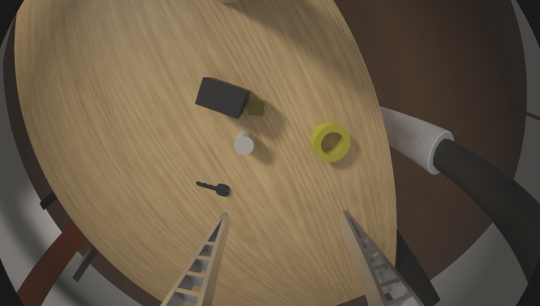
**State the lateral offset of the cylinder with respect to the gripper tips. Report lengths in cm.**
left: 4.3 cm

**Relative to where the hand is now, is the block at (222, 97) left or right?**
left

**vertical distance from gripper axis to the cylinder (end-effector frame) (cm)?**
up: 1.7 cm

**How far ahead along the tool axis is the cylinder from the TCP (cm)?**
11.2 cm

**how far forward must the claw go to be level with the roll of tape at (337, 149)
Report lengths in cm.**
12.5 cm

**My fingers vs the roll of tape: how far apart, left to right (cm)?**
right: 8.0 cm

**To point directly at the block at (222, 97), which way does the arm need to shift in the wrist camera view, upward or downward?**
up

